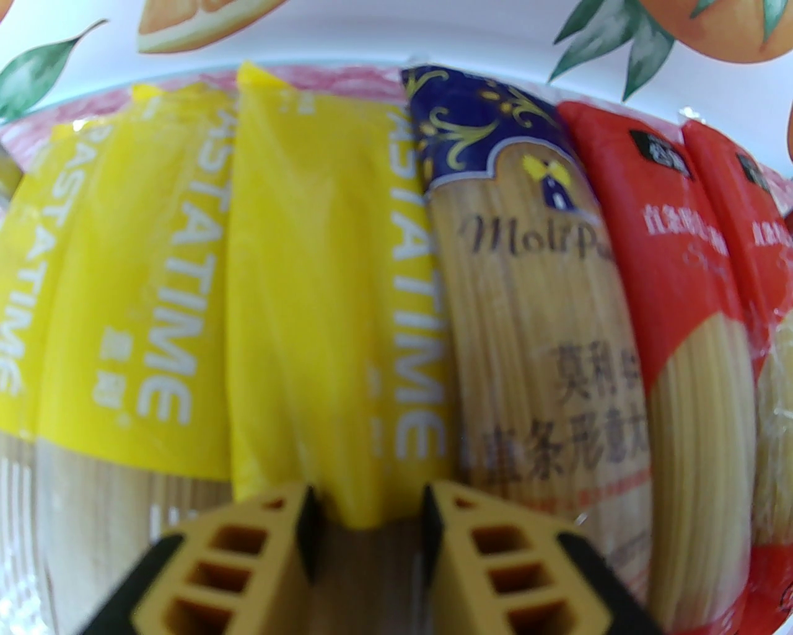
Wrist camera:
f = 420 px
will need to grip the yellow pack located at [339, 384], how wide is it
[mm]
About 58 mm
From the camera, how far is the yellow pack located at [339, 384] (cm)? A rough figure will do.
About 10 cm
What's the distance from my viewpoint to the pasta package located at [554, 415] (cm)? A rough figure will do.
About 9 cm
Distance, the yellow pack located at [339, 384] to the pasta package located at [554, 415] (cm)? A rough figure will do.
About 5 cm
